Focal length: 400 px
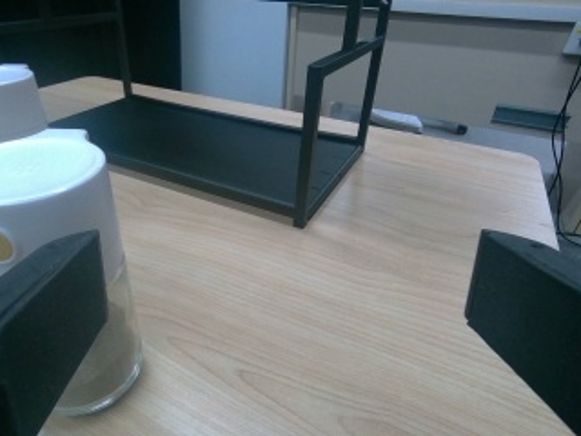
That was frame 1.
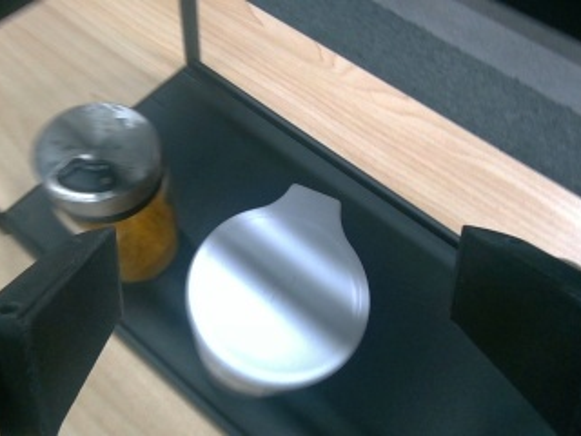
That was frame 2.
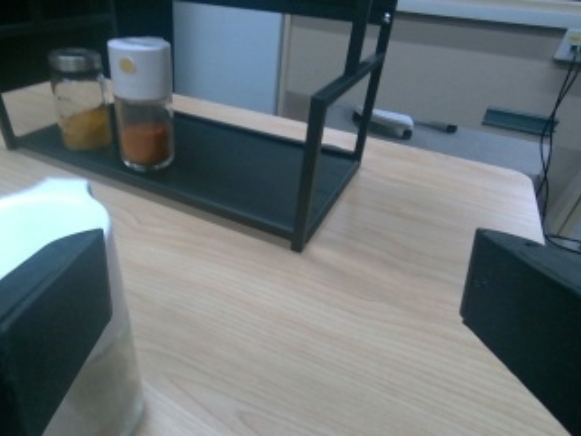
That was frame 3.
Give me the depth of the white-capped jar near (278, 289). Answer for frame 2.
roughly 19.4 centimeters
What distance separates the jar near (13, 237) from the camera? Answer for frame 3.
roughly 14.7 centimeters
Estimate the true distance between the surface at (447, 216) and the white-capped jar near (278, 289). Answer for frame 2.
roughly 26.6 centimeters
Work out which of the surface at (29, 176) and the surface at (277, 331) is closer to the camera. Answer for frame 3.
the surface at (277, 331)
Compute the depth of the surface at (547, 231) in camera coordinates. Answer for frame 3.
roughly 174.1 centimeters
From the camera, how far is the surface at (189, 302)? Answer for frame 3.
roughly 30.5 centimeters
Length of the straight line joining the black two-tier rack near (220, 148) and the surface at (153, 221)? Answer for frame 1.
roughly 18.3 centimeters
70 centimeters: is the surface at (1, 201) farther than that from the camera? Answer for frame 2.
no
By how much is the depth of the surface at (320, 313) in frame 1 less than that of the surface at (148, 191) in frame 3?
15.2 centimeters
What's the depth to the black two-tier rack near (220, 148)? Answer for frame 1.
roughly 52.1 centimeters
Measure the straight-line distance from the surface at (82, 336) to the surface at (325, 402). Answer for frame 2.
roughly 27.1 centimeters
